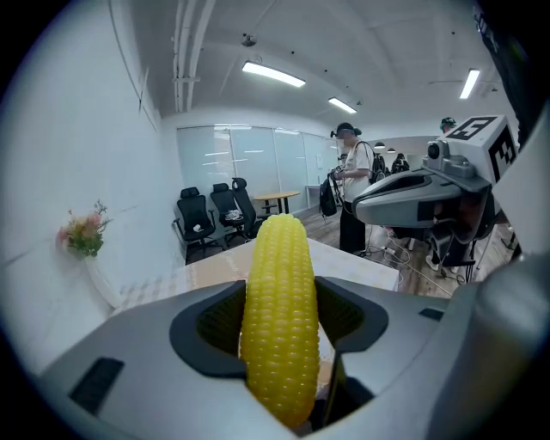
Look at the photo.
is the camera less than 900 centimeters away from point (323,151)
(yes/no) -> yes
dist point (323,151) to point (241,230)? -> Somewhere around 3.961 meters.
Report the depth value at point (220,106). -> 2.193 meters or so.
